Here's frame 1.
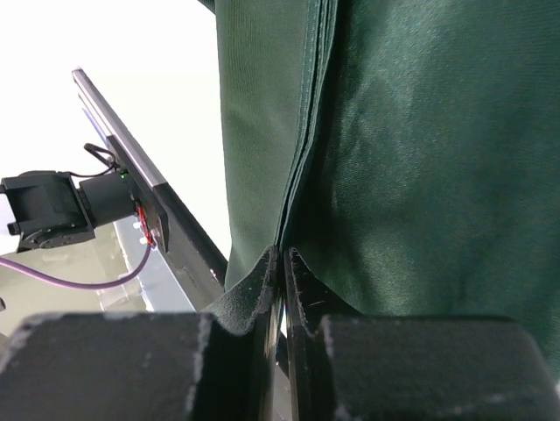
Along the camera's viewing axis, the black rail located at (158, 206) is 40 cm out.
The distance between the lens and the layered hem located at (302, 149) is 14 cm.
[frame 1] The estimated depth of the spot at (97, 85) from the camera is 49 cm.
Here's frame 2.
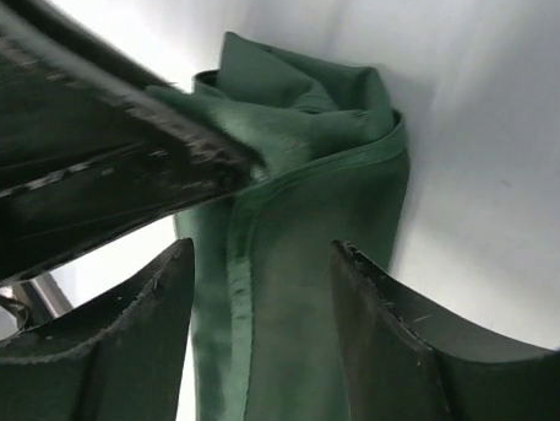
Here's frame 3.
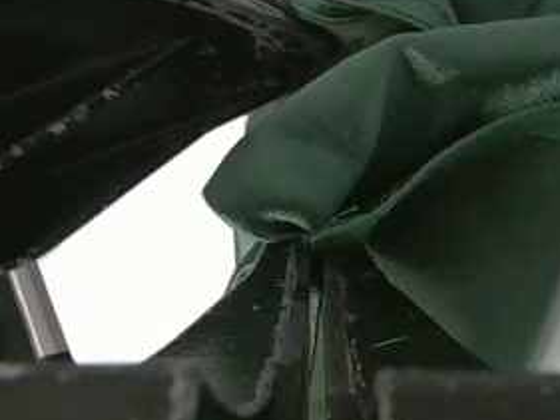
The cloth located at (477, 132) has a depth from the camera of 13 cm.
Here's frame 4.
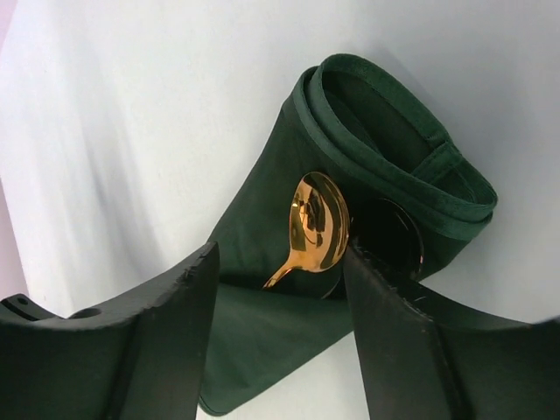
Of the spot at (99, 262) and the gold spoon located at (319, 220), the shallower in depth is the gold spoon located at (319, 220).
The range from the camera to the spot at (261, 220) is 19 cm.
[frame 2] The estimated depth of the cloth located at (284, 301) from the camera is 20 cm.
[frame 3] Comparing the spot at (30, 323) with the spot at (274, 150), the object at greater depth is the spot at (30, 323).
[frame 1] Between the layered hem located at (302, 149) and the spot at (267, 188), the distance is 4 cm.
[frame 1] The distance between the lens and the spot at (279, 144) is 16 cm.
